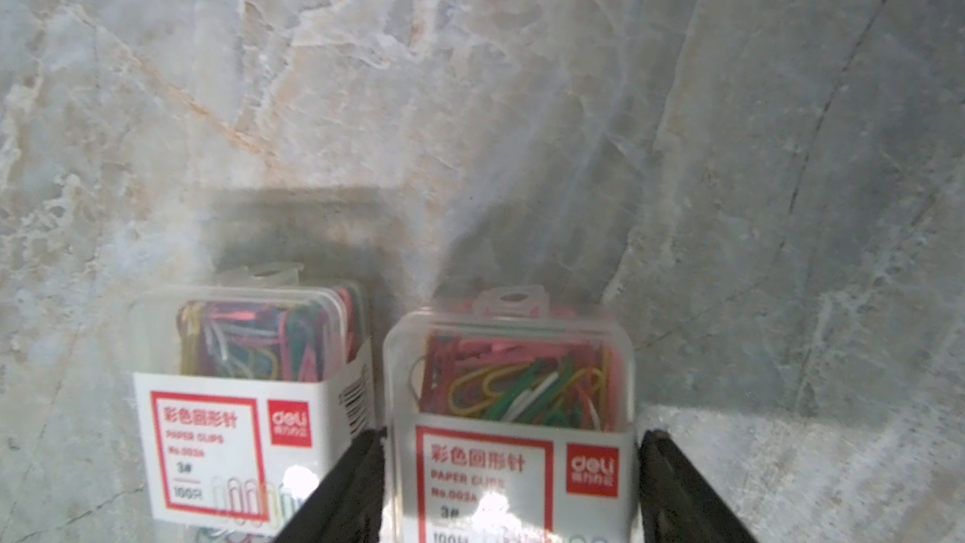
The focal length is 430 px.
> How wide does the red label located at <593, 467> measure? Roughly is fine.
1 cm
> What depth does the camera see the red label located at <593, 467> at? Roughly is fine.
8 cm
